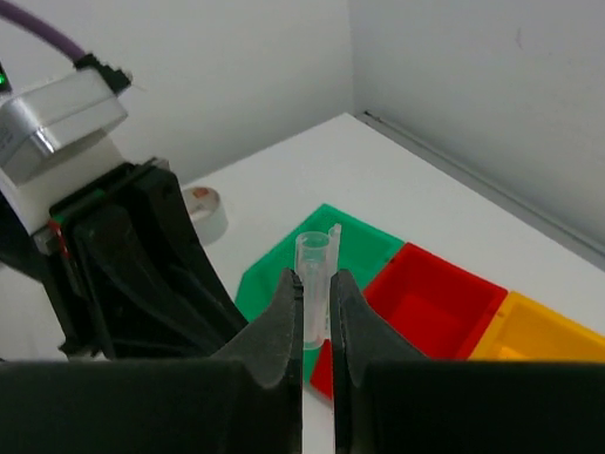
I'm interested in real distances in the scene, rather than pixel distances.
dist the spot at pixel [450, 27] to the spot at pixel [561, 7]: 180 millimeters.
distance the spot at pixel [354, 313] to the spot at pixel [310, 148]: 726 millimeters.
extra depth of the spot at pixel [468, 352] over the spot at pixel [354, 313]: 302 millimeters.
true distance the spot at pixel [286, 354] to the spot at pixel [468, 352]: 368 millimeters.
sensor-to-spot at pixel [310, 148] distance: 812 millimeters.
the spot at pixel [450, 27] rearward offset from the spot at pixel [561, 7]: 155 millimeters.
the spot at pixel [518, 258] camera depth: 574 millimeters.
